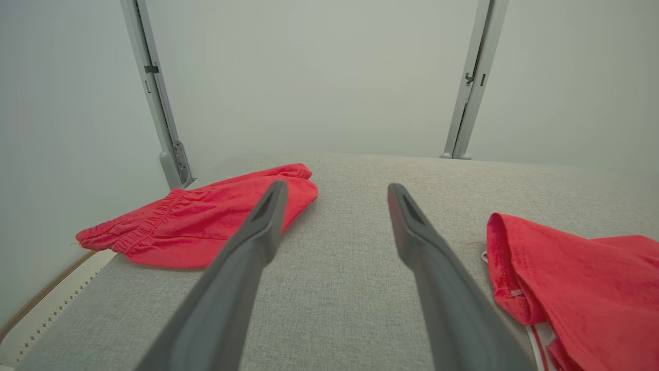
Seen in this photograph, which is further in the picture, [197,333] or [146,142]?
[146,142]

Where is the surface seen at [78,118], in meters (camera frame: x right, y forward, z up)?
(-0.546, 0.521, 0.128)

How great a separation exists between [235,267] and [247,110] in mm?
860

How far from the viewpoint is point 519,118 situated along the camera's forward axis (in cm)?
79.1

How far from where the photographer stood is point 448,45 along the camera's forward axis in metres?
0.72

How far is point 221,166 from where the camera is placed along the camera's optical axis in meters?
0.50

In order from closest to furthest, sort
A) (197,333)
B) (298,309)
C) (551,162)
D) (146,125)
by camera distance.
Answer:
(197,333), (298,309), (146,125), (551,162)

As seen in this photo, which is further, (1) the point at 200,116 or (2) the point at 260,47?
(1) the point at 200,116

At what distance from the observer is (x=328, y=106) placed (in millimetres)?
828

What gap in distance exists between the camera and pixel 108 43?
1.896ft

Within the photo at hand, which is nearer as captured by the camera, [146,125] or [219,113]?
[146,125]

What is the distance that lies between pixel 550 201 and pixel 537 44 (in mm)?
589

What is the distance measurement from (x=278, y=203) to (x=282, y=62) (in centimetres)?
78.3

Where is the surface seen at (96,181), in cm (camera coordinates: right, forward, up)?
(-54.9, 57.2, -1.0)

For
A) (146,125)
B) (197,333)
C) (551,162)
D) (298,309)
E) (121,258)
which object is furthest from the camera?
(551,162)

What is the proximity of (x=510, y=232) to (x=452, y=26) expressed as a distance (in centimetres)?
67.7

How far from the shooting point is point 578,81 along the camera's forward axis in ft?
2.37

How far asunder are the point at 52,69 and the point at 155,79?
0.38 metres

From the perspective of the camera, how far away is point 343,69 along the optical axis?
77.1 centimetres

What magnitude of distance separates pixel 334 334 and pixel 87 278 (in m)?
0.65

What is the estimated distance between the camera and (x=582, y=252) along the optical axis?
232 mm

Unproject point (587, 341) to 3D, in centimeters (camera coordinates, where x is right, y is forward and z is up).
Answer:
(19.4, 17.6, -12.4)

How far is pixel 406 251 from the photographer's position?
0.08m
